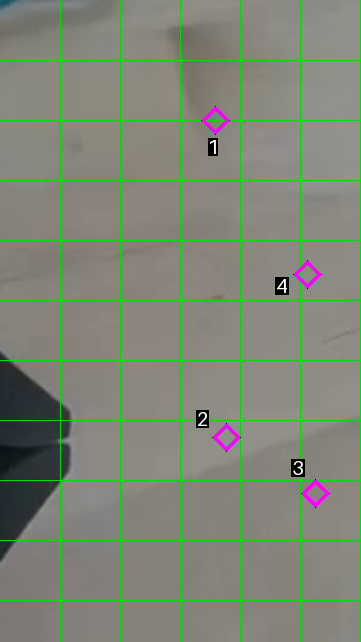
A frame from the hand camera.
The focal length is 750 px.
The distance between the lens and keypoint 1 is seven inches.
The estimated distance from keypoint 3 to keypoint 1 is three inches.
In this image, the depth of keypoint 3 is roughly six inches.
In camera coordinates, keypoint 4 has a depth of seven inches.
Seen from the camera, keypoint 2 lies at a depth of six inches.
